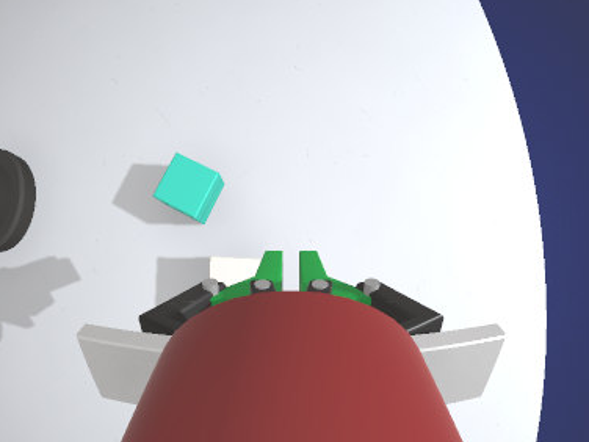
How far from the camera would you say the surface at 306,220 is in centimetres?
Somewhere near 24.6 cm.
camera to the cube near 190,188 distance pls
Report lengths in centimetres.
20.9 cm.
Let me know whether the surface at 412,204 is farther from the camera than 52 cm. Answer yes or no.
No.
